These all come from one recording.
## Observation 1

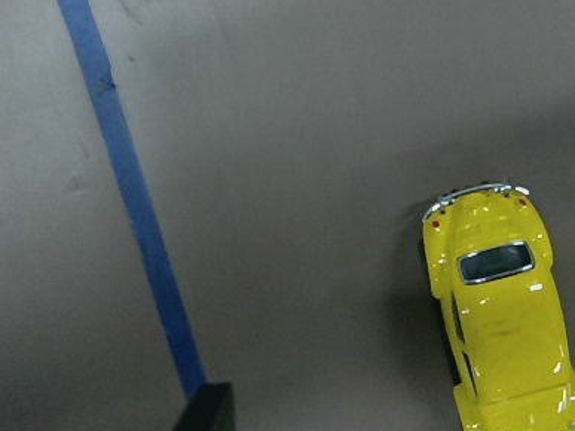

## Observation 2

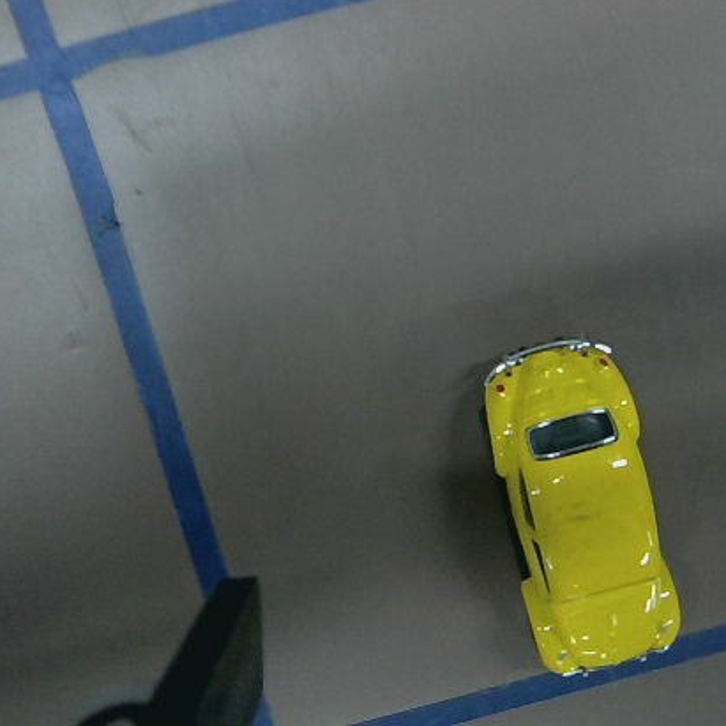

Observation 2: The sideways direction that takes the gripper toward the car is right.
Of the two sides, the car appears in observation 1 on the right.
